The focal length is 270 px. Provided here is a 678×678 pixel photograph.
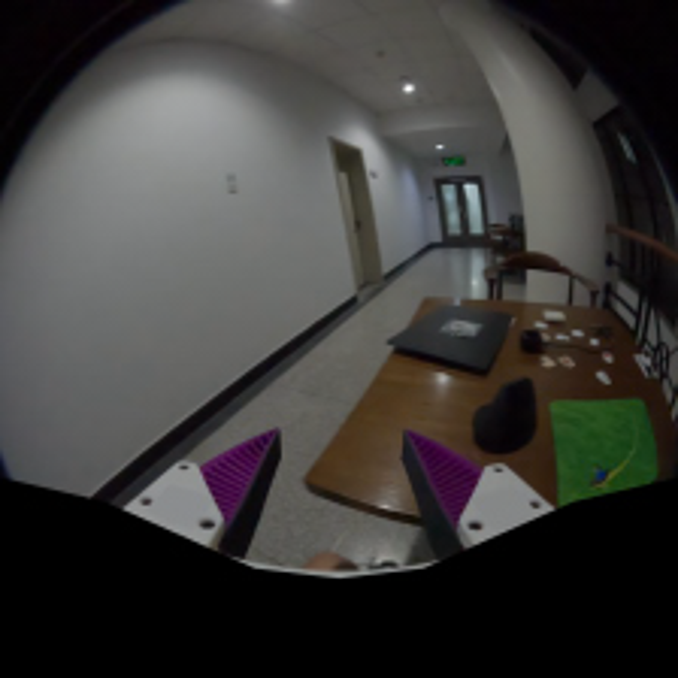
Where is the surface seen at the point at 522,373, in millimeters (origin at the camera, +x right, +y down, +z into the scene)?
(331, 65, 394)

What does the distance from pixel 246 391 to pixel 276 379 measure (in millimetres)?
257

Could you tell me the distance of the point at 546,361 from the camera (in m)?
0.400

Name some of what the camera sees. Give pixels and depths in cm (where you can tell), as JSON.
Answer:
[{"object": "grey floor", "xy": [289, 379], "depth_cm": 197.7}, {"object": "green mat", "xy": [603, 449]}, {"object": "table", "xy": [388, 410], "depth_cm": 39.4}, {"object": "laptop", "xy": [458, 340], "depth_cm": 52.3}, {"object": "door", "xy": [458, 207], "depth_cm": 542.6}, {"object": "mouse", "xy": [506, 413], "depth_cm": 25.6}]

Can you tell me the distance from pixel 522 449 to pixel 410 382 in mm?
232

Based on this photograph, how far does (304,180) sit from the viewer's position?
2.118m

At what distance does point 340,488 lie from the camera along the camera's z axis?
27.9 cm

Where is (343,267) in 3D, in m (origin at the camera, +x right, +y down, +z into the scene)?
(0.045, -0.788, 2.908)

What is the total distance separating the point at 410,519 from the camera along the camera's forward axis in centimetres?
23.3

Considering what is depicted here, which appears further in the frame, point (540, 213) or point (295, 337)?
point (295, 337)

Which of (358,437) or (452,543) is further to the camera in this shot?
(358,437)

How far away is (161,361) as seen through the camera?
4.219 feet

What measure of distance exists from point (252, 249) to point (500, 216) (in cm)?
593.4

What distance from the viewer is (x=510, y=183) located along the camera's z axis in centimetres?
439.1

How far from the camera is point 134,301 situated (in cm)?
109.2

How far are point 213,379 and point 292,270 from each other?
1114mm

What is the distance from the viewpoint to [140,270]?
109.2 cm

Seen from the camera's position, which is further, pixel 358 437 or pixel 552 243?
pixel 552 243
